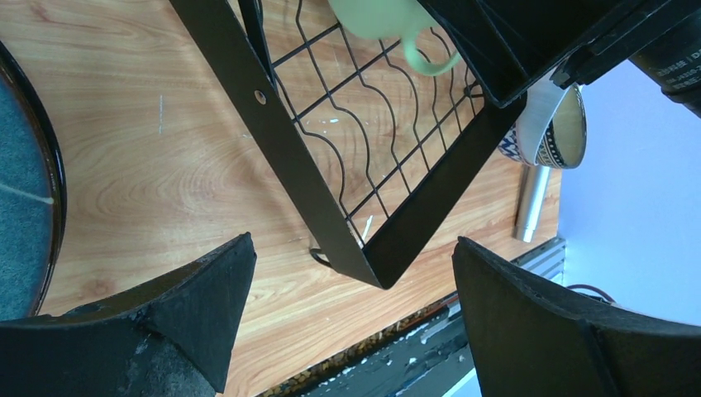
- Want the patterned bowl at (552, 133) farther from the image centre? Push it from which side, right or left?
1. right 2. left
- 2. left
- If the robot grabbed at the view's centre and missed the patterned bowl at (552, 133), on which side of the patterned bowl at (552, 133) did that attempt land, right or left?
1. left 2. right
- 1. left
